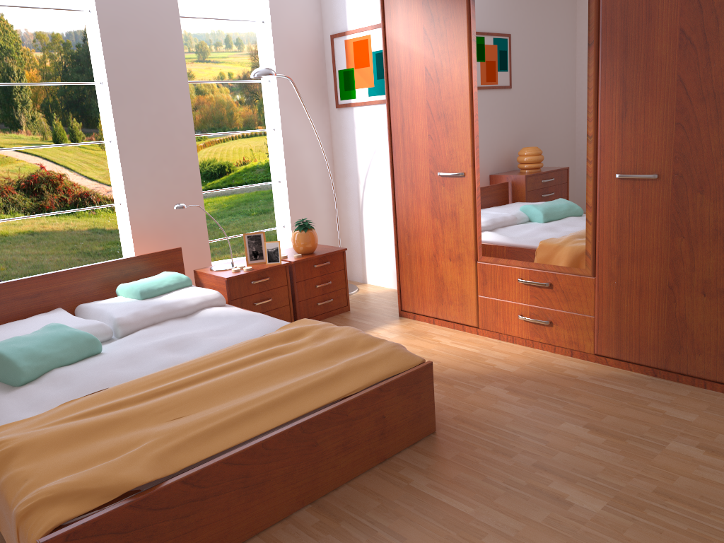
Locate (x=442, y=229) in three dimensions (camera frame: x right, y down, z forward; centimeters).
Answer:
(46, -24, 358)

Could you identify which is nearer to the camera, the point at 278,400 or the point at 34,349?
the point at 278,400

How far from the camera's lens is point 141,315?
307 cm

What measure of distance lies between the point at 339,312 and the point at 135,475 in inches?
97.9

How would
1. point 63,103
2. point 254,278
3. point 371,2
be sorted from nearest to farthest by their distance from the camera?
point 254,278
point 371,2
point 63,103

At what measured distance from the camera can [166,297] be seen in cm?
330

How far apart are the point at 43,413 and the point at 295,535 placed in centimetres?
97

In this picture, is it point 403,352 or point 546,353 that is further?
point 546,353

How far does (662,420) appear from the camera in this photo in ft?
8.03

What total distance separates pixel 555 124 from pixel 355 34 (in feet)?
6.48

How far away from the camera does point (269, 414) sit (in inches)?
80.1

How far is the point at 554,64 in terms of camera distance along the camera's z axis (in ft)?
9.42

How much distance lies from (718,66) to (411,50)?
1593 millimetres

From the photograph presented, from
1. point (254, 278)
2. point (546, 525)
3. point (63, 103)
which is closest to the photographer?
point (546, 525)

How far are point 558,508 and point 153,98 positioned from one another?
3.19 meters

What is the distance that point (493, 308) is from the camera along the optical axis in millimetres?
3435

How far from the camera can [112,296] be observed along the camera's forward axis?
3.53 meters

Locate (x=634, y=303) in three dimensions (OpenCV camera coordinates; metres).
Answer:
(1.23, 0.15, 2.84)

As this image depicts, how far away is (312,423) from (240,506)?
0.33 meters

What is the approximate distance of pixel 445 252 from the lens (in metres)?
3.59

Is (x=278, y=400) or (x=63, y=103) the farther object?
(x=63, y=103)

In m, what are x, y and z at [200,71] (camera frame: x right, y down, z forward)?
(-1.53, -1.89, 5.92)

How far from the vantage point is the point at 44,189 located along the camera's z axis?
17.7 feet
